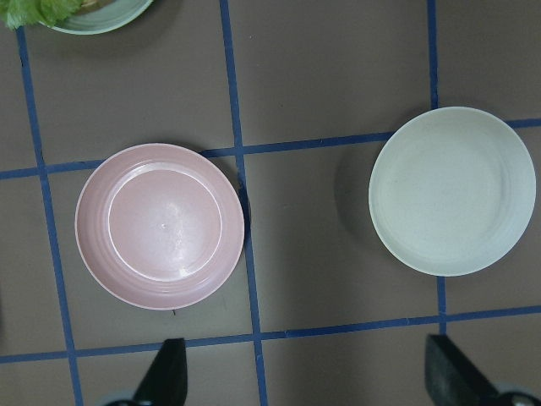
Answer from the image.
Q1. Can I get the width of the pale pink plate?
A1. 201 millimeters

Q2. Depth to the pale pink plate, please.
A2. 490 millimeters

